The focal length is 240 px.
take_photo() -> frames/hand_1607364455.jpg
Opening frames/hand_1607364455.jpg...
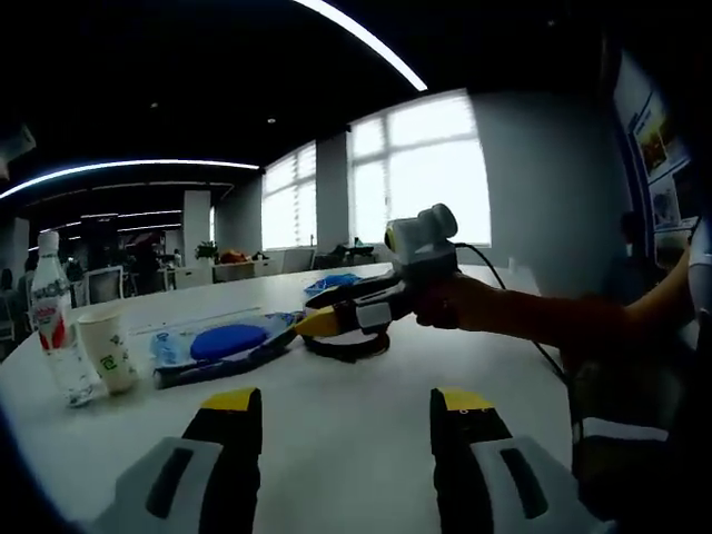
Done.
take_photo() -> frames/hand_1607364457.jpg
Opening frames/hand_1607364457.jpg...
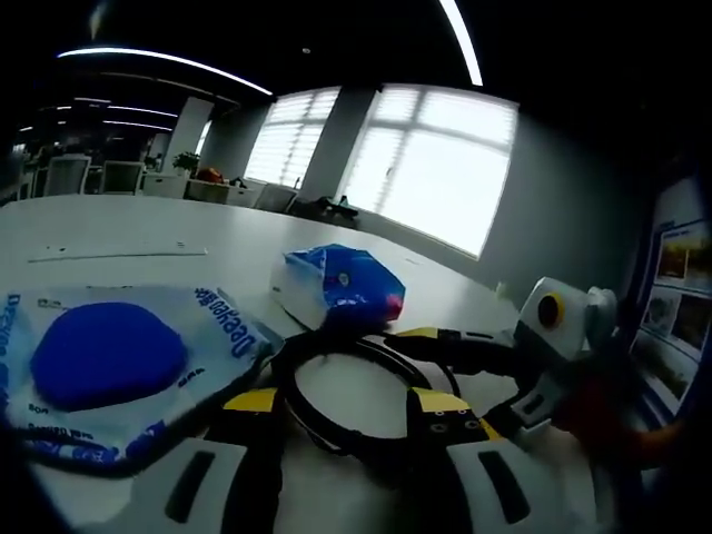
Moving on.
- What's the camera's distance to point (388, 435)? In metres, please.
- 0.128 m
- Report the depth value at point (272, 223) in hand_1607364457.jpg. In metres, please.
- 0.737 m
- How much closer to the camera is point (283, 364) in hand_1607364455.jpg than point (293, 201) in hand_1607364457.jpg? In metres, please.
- 2.182 m
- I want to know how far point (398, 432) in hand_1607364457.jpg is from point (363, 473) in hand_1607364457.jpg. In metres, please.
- 0.046 m
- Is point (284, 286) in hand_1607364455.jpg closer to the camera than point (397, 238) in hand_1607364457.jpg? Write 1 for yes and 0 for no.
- 1
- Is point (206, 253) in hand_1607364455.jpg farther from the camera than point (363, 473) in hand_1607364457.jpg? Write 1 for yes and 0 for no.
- 1
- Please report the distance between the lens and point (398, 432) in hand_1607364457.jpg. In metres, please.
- 0.133 m
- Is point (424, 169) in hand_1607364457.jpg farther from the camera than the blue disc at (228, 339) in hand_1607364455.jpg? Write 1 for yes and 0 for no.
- 1
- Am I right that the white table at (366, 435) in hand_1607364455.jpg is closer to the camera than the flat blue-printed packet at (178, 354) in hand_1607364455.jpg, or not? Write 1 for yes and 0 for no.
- 1
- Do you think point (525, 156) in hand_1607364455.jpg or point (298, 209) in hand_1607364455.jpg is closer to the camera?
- point (525, 156) in hand_1607364455.jpg
